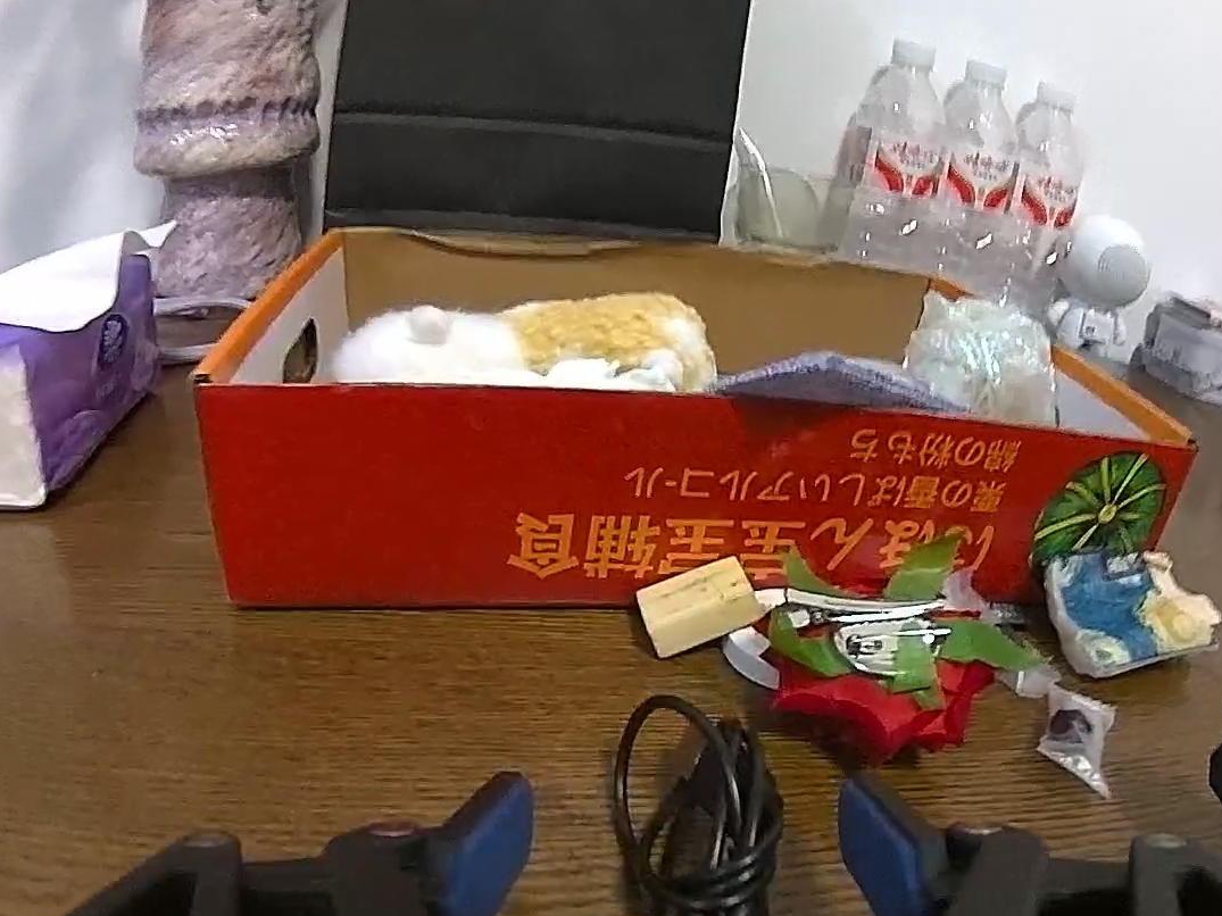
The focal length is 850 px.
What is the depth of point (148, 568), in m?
0.241
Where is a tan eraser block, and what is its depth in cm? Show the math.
Pixel: (689, 609)
Edges: (645, 626), (751, 587)
Size in the image = sqrt((751 - 645)**2 + (626 - 587)**2) = 113 px
Real size ~ 3.2 cm
Depth = focal length * real size / size in the image = 850 * 3.2 / 113 = 24.1 cm
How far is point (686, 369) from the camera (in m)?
0.279
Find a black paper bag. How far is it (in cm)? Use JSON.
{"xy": [543, 19], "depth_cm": 43.2}
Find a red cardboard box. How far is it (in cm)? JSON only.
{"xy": [348, 497], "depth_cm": 21.5}
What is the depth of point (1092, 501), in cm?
27.0
